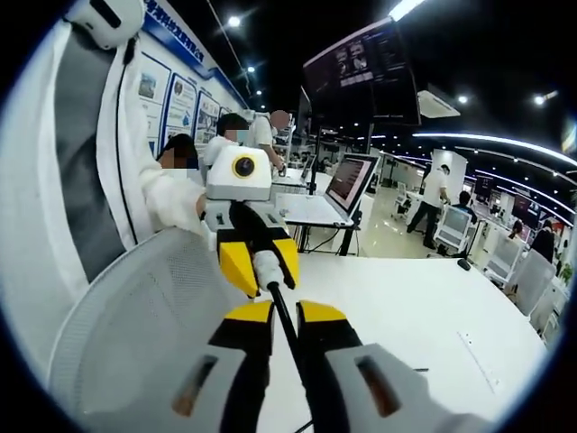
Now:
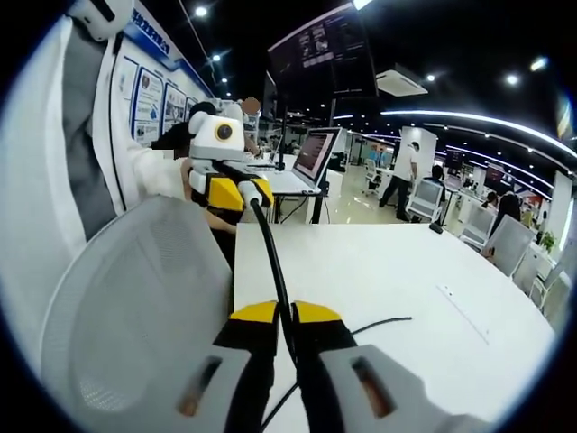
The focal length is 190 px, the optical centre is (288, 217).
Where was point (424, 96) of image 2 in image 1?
[456, 119]
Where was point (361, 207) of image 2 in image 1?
[388, 230]
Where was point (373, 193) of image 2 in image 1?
[402, 217]
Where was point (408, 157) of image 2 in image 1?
[438, 181]
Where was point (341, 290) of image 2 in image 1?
[362, 333]
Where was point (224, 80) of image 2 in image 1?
[259, 92]
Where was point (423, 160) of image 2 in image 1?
[452, 184]
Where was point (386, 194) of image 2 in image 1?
[414, 220]
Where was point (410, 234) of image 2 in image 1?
[437, 271]
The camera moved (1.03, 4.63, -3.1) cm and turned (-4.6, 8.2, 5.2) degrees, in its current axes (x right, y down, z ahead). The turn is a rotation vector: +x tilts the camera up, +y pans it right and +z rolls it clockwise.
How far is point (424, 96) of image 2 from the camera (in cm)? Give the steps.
Match in image 1: (456, 119)
Lens distortion: too large to triangulate
Estimated depth ~ 265.0 cm
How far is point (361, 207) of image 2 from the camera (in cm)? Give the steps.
Match in image 1: (388, 230)
Lens distortion: too large to triangulate
Estimated depth ~ 363.0 cm
